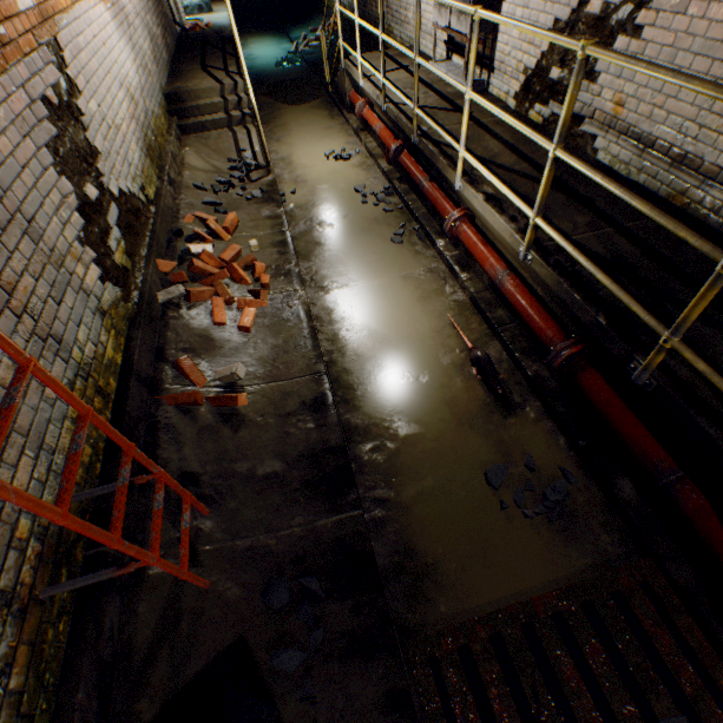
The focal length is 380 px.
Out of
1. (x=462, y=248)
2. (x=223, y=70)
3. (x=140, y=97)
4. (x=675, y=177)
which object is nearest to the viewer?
(x=675, y=177)

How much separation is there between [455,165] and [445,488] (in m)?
3.17

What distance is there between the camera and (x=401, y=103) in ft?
17.0

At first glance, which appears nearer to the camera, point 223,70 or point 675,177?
point 675,177

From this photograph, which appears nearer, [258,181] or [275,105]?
[258,181]

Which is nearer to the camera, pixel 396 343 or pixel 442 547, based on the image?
pixel 442 547

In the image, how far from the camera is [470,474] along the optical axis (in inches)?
111

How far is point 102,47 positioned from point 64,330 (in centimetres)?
374

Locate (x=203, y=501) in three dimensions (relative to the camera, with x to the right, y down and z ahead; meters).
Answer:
(-1.04, 0.93, 2.52)

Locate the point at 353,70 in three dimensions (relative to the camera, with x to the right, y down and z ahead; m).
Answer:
(-0.13, -4.97, 6.41)

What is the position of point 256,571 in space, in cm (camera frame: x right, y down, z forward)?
(-64, 129, 233)

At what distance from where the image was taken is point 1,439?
1.10 m

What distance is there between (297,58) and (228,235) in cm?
960

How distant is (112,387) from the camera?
8.69ft

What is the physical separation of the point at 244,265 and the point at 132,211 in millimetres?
1167

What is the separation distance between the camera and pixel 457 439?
9.86 feet

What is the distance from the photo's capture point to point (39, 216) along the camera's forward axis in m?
2.31

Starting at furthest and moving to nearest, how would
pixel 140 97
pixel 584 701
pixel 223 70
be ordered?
pixel 223 70
pixel 140 97
pixel 584 701

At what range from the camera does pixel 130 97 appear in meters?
4.57

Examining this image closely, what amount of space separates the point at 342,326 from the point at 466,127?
2122mm

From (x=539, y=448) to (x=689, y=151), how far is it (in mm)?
2577

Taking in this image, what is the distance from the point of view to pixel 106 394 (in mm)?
2556

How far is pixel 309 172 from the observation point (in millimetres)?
6263
